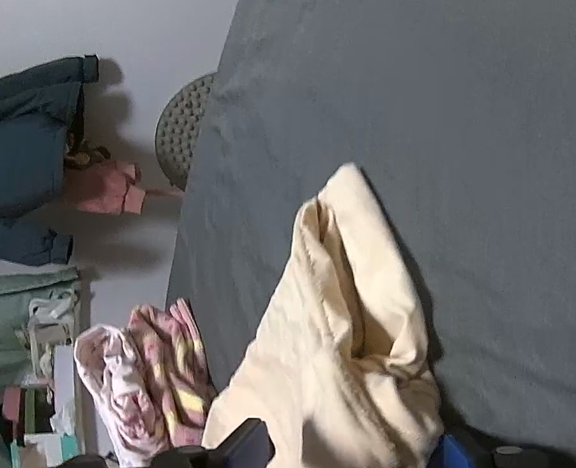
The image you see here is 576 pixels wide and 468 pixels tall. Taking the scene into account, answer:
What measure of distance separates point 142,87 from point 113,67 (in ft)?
0.413

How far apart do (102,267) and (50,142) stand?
471 millimetres

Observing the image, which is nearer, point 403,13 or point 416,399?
point 416,399

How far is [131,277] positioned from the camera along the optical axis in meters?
1.494

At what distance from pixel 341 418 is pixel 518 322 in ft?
0.186

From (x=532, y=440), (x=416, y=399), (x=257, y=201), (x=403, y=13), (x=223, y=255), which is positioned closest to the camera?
(x=532, y=440)

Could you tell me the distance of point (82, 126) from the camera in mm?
1398

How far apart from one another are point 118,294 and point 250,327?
1.230m

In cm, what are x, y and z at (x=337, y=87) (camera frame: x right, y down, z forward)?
(2.2, -7.2, 22.3)

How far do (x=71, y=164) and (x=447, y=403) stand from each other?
1422 millimetres

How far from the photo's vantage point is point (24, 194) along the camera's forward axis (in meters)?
1.132

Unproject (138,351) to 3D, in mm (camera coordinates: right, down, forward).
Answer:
(-141, 103, 417)

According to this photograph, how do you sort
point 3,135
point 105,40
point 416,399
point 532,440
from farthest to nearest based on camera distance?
point 105,40, point 3,135, point 416,399, point 532,440

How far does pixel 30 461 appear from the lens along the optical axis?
95.4cm

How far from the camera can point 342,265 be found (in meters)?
0.171

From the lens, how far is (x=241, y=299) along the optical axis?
0.334 meters

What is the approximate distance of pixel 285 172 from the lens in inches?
10.72

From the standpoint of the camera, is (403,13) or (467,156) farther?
(403,13)

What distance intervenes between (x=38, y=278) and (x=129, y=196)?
0.374 meters

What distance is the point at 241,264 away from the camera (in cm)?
33.5

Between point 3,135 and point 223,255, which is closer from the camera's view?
point 223,255

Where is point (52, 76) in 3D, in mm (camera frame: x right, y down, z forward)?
(-714, -497, 1263)

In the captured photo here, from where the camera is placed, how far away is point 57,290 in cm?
131.6
